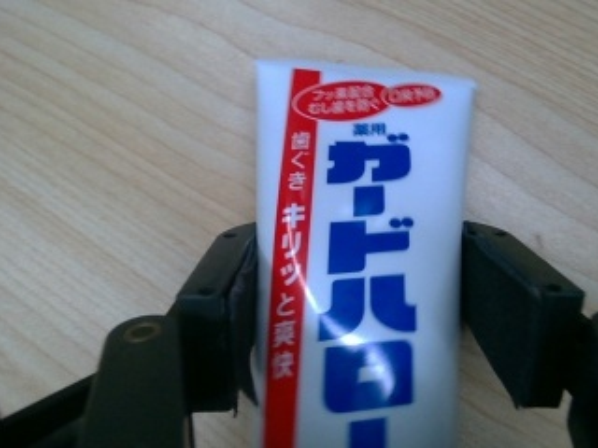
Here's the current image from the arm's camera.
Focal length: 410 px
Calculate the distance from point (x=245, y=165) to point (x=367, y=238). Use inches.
Approx. 2.0 in.
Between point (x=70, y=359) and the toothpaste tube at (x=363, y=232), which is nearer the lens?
The toothpaste tube at (x=363, y=232).
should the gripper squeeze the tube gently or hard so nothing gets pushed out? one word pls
Gently
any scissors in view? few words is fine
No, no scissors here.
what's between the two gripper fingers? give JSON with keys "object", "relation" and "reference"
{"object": "white tube with blue lettering and a red stripe", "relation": "between", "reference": "black gripper fingers"}
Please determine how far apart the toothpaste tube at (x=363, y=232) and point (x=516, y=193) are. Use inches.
Approx. 2.3 in.
